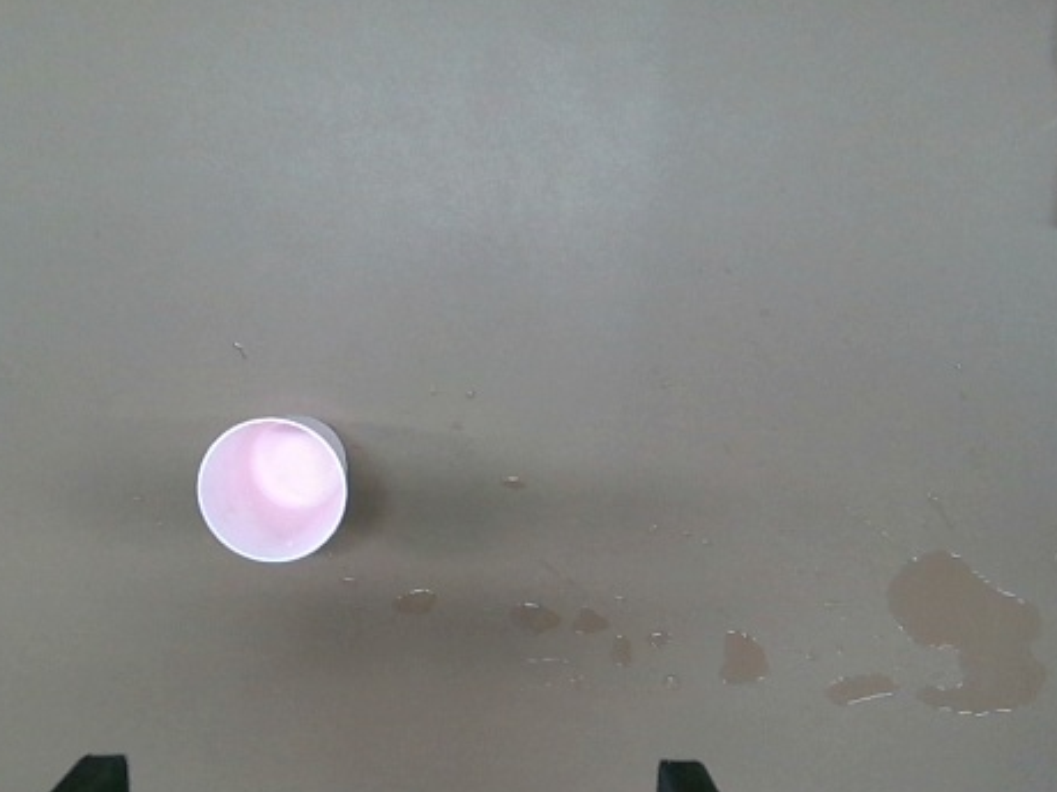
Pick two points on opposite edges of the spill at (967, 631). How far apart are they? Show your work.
Actual span ~ 7.1 cm
Endpoints: (925, 645), (1035, 611)
Span in pixels = sqrt((1035 - 925)**2 + (645 - 611)**2) = 115 px
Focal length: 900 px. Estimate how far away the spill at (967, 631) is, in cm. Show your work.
Distance from the camera = focal length * actual span / span in pixels = 900 * 7.1 / 115 = 55.6 cm
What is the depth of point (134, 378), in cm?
52.8
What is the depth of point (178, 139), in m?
0.504
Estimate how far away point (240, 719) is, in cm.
56.3
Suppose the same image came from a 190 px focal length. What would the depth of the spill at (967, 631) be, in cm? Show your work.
Distance from the camera = focal length * actual span / span in pixels = 190 * 7.1 / 115 = 11.7 cm
